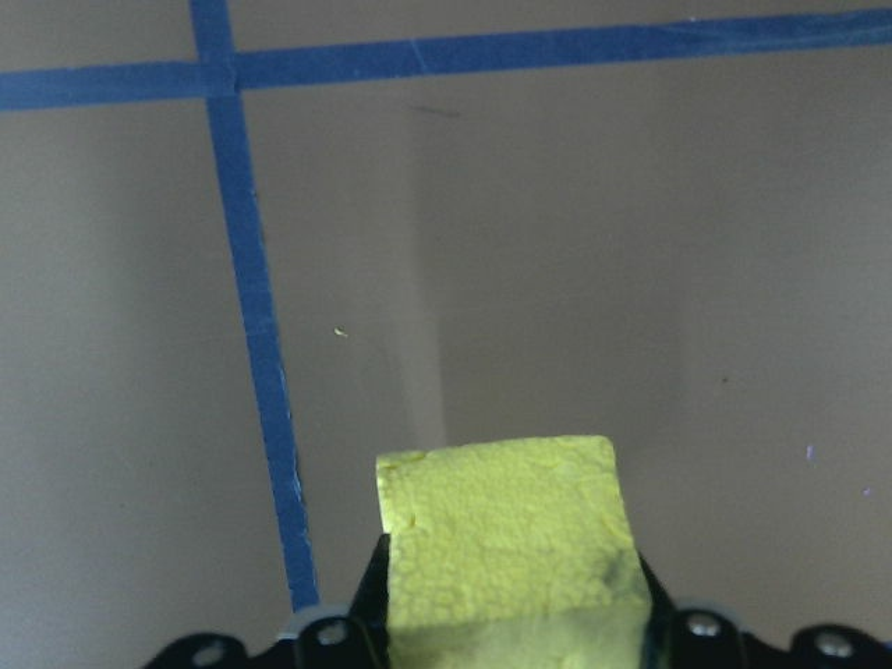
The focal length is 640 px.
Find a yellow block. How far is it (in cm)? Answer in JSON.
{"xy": [516, 567], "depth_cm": 13.0}
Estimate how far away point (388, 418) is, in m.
0.22
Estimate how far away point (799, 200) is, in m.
0.21
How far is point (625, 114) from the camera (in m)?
0.19
